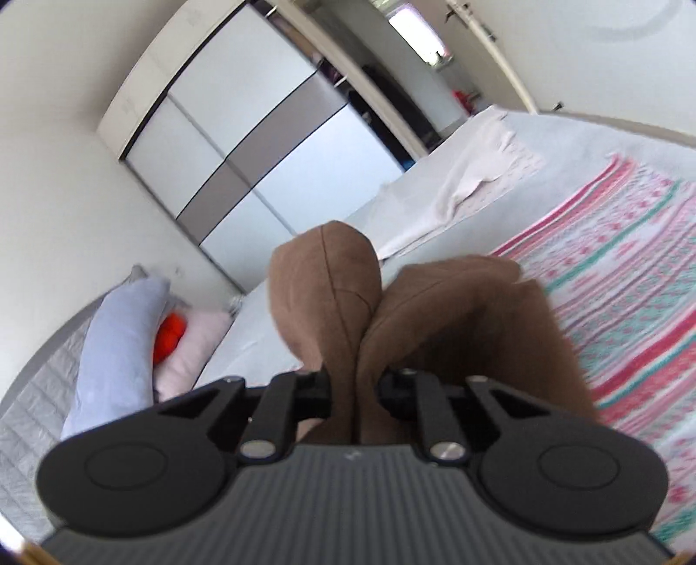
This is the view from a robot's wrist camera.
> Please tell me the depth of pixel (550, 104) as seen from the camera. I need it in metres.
1.323 m
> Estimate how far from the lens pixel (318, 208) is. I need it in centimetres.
211.6 cm
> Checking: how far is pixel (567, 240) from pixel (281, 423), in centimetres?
42.1 cm
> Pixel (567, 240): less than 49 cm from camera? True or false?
true
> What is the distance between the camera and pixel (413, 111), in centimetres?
308.3 cm
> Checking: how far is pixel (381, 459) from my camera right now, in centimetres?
5.6 cm
